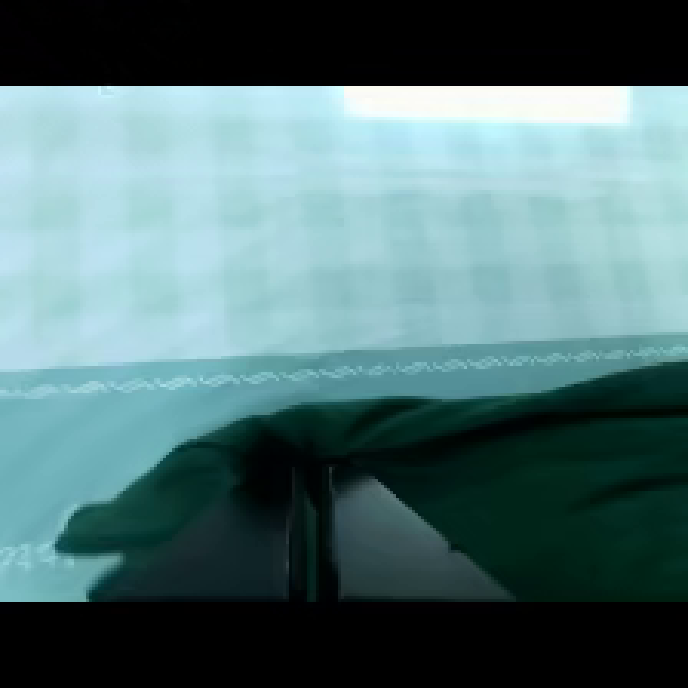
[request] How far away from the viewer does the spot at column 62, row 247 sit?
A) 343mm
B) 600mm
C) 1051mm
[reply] B) 600mm
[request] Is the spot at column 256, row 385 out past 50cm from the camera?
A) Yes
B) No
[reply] A) Yes
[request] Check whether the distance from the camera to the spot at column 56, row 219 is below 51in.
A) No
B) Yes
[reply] B) Yes
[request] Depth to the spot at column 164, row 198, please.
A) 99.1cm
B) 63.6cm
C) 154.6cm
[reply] B) 63.6cm
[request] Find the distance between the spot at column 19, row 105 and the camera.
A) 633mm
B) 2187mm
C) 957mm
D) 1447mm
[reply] A) 633mm
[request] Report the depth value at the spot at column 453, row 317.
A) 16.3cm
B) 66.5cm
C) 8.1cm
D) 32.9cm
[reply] B) 66.5cm
